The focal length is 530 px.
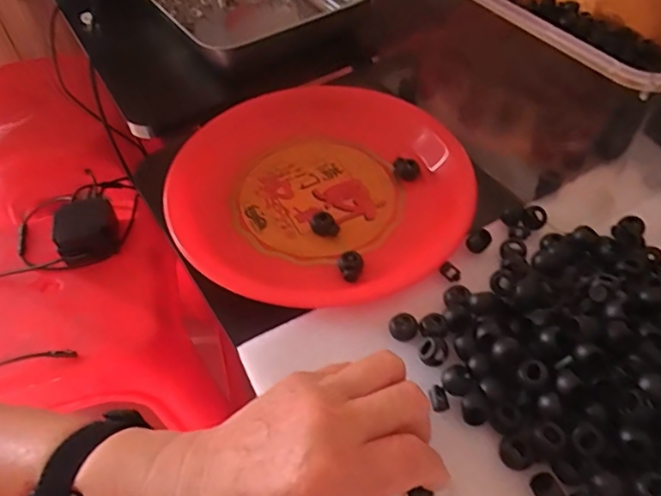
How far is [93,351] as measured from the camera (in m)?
0.666

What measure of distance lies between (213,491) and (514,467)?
6.19 inches

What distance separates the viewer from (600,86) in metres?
0.492

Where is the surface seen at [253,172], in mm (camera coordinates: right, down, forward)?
(-65, -63, 445)

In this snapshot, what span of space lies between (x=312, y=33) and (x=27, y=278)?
1.711ft

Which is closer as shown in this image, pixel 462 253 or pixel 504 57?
pixel 462 253

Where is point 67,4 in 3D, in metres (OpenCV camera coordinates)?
(-0.313, -0.290, 0.627)

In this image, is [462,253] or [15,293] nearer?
[462,253]

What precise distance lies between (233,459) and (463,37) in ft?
1.518

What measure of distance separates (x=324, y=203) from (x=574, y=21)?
34.8 cm

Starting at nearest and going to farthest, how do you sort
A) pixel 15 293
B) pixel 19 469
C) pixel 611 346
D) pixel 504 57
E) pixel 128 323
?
pixel 19 469 → pixel 611 346 → pixel 504 57 → pixel 128 323 → pixel 15 293

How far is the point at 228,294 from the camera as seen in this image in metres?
0.349

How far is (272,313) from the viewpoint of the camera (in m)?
0.341

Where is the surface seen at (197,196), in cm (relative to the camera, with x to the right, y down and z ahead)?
(-10.4, -4.1, 41.2)

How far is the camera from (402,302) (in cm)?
33.9

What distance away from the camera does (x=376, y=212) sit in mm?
412

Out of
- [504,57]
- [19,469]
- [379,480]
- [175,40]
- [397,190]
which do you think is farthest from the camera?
[175,40]

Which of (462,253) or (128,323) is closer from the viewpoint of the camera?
(462,253)

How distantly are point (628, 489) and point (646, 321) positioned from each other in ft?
0.292

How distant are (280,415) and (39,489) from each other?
0.400ft

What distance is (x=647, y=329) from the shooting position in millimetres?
285

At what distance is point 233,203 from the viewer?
422 millimetres

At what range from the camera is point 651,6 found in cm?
54.3
